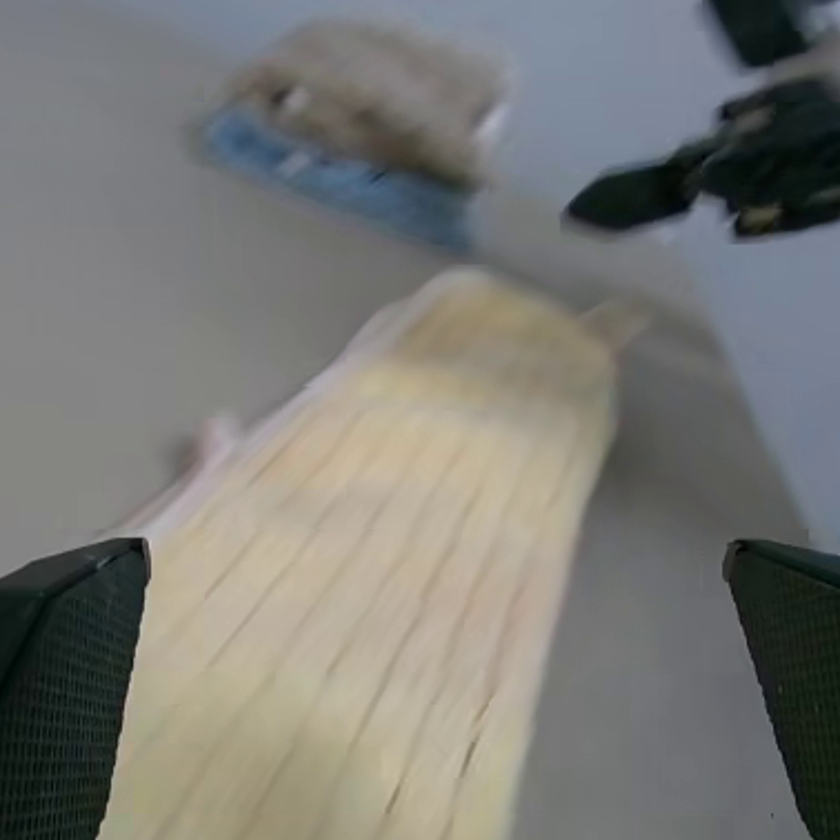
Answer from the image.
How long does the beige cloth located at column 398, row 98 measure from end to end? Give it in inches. 5.1 inches.
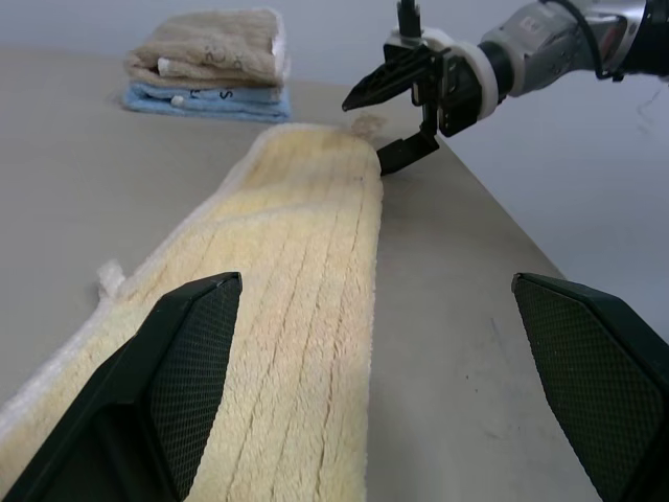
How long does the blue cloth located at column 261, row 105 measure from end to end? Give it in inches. 6.2 inches.
